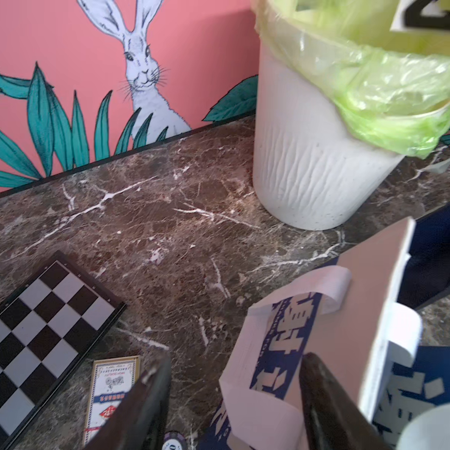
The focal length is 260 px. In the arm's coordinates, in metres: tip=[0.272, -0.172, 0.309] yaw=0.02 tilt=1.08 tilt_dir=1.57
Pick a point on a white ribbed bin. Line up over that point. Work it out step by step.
White ribbed bin: at (319, 171)
Where the gripper would land: (223, 399)
Offset right in the picture ≈ 0.125 m
Offset up in the picture ≈ 0.236 m
Picture right, in the arm's axes = (cos(yaw), sin(yaw)) = (cos(0.02), sin(0.02)) = (1.000, 0.020)
Picture up, in the arm's axes = (-sin(yaw), cos(yaw)) = (-0.020, 1.000)
Move = offset right · picture right + offset up · picture up = 0.125 · (1.000, 0.020) + 0.236 · (-0.020, 1.000) = (0.120, 0.238) m
New position = tip + move = (0.272, -0.172) + (0.120, 0.238) = (0.392, 0.066) m
Length of the move = √(0.120² + 0.238²) = 0.267 m
Lined up to begin with (within 0.02 m)? 0.267 ≥ 0.02, so no
